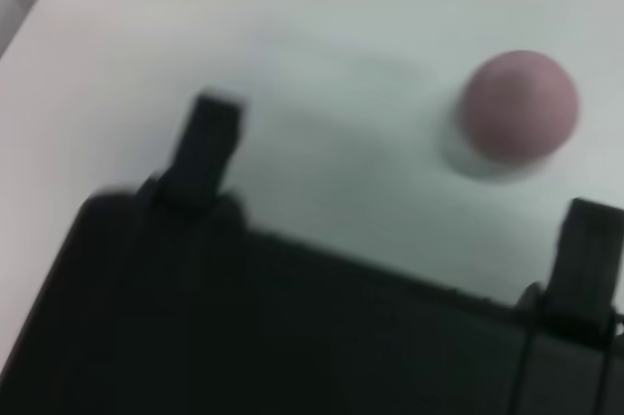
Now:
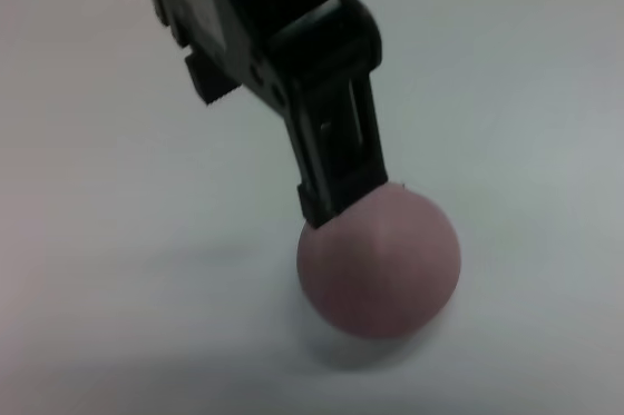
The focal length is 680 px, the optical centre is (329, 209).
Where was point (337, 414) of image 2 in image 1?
[445, 204]
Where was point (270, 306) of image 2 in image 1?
[427, 118]
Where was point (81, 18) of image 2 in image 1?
out of view
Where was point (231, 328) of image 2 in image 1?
[394, 122]
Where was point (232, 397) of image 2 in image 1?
[377, 167]
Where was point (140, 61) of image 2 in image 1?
out of view
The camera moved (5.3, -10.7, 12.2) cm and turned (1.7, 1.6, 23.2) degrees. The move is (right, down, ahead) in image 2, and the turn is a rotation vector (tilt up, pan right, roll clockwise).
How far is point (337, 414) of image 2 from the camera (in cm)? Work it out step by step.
Same point in image 1: (445, 204)
Lens distortion: small
Without the rotation = (445, 204) rotated by (-1.7, -1.6, -23.2) degrees = (419, 182)
Shift in y = 182 - 414 = -232 px
Pixels from centre = 182 - 209 = -27 px
Depth = (focal length * move down - pixels from centre * move ahead) / shift = (680 * (-10.7) - (-27) * 12.2) / (-232) = (-7276 - (-329.4)) / (-232) = -6946.6 / (-232) = 29.9 cm
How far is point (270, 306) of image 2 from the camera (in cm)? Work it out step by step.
Same point in image 1: (427, 118)
Lens distortion: small
Without the rotation = (427, 118) rotated by (-1.7, -1.6, -23.2) degrees = (368, 111)
Shift in y = 111 - 306 = -195 px
Pixels from centre = 111 - 209 = -98 px
Depth = (focal length * move down - pixels from centre * move ahead) / shift = (680 * (-10.7) - (-98) * 12.2) / (-195) = (-7276 - (-1195.6)) / (-195) = -6080.4 / (-195) = 31.2 cm
